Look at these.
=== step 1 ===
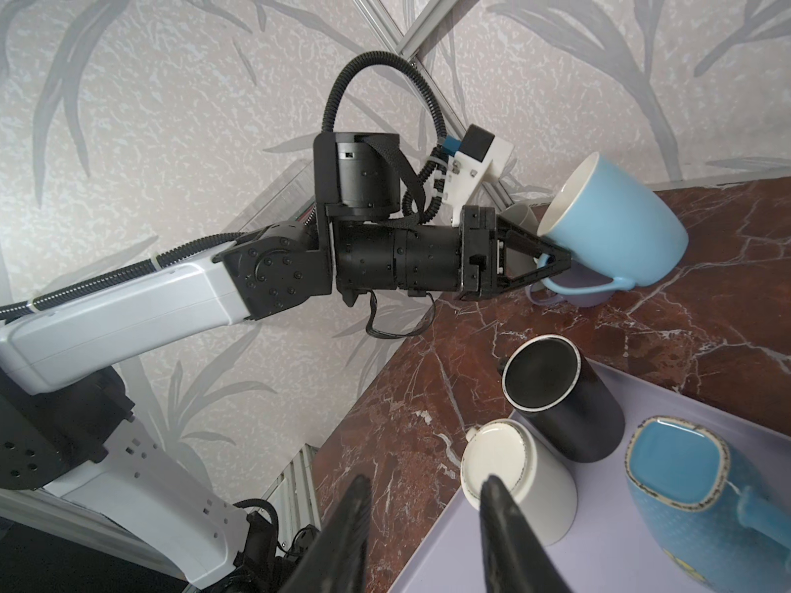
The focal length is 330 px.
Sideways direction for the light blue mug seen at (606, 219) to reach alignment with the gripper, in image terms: left.
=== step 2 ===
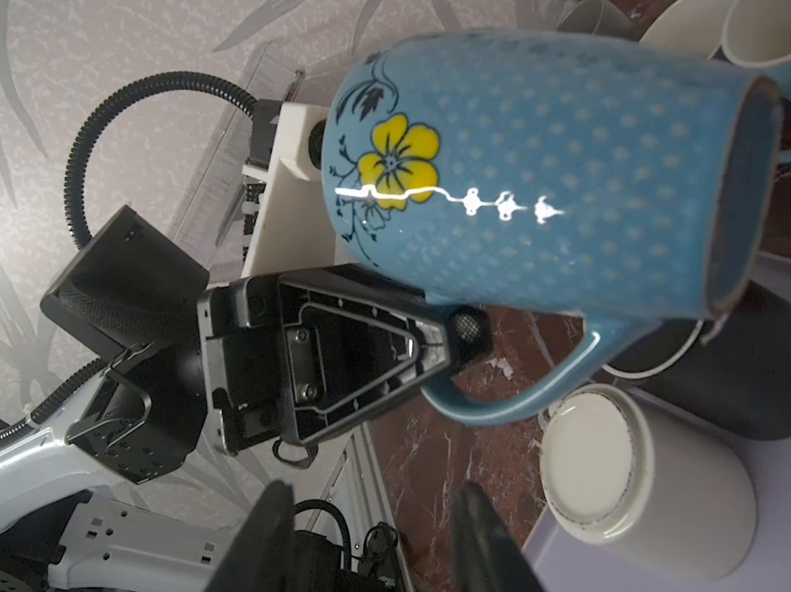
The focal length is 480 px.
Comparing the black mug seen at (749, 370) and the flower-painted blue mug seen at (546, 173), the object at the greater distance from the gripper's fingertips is the black mug.
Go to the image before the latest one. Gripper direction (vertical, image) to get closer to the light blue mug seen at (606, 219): up.
